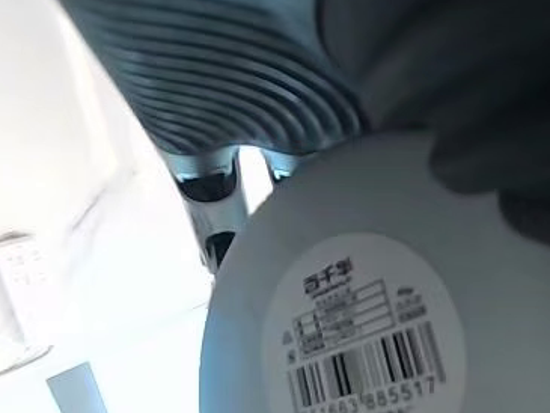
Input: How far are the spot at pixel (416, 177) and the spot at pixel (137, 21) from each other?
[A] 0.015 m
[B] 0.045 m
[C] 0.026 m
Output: B
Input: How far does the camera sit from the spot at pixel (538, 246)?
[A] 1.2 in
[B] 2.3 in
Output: B
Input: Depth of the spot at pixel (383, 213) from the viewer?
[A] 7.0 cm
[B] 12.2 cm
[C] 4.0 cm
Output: A
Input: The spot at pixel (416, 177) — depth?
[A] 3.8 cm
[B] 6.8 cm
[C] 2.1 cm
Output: B
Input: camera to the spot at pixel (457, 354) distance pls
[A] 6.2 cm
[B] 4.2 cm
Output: A
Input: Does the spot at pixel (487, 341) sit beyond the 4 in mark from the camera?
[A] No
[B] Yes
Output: A
